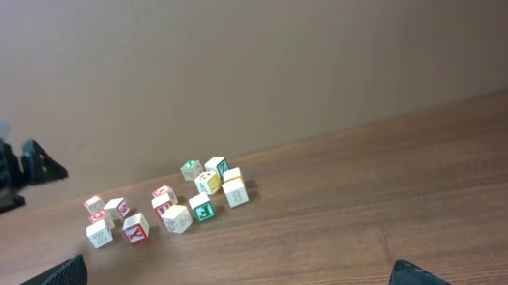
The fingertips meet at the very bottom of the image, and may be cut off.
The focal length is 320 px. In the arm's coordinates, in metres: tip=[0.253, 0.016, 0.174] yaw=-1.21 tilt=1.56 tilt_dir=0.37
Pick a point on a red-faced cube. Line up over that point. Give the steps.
Red-faced cube: pixel (134, 224)
Going straight down, the gripper lands: below the picture
Error right in the picture ≈ -0.220 m
Error up in the picture ≈ 0.317 m
Picture right, in the arm's axes = (cos(yaw), sin(yaw)) = (cos(-1.21), sin(-1.21)) = (0.353, -0.936)
Picture up, in the arm's axes = (-sin(yaw), cos(yaw)) = (0.936, 0.353)
Move = error right × picture right + error up × picture up = -0.220 × (0.353, -0.936) + 0.317 × (0.936, 0.353) = (0.219, 0.318) m
New position = tip + move = (0.253, 0.016) + (0.219, 0.318) = (0.472, 0.334) m
Distance to move = √(0.219² + 0.318²) = 0.386 m
Lined up already (within 0.02 m)? 0.386 ≥ 0.02, so no
